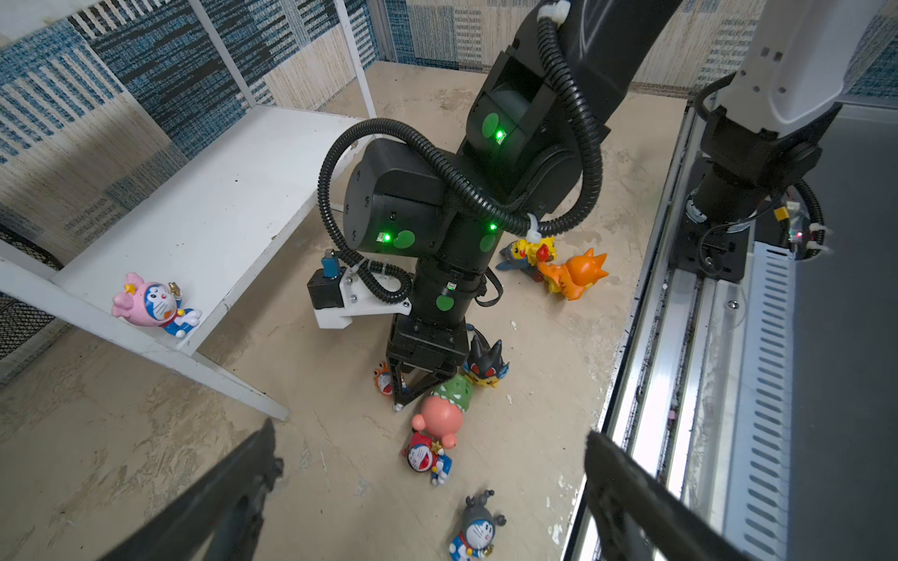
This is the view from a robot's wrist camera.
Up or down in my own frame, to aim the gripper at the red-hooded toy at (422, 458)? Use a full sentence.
For pointing at the red-hooded toy at (422, 458), the required vertical shift in the gripper frame is down.

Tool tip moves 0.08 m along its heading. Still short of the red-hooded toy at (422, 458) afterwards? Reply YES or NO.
YES

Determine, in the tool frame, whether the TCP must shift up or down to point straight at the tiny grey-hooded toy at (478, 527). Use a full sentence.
In the tool frame, pointing straight at the tiny grey-hooded toy at (478, 527) requires the gripper to move down.

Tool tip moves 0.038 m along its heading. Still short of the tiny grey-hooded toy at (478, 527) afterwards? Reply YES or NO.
YES

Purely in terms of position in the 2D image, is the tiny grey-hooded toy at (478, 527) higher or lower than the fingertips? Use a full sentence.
The tiny grey-hooded toy at (478, 527) is lower in the 2D image.

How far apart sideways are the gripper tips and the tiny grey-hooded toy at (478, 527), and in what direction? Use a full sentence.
The side-to-side move that centers the gripper on the tiny grey-hooded toy at (478, 527) is 1.6 in right.

